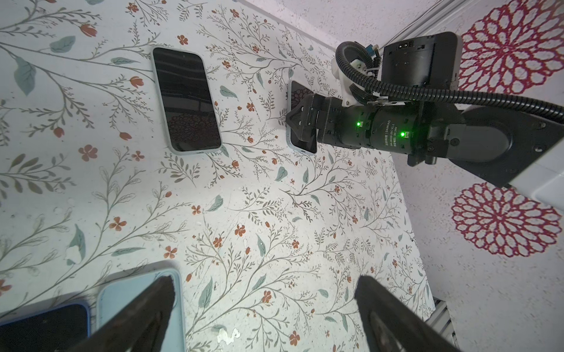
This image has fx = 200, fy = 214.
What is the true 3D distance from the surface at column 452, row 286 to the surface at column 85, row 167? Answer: I'd say 85.0 cm.
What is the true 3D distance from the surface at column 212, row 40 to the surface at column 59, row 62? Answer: I'd say 21.5 cm.
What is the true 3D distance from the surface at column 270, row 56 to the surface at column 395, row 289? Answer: I'd say 56.4 cm.
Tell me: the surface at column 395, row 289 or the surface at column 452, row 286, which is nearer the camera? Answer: The closer one is the surface at column 395, row 289.
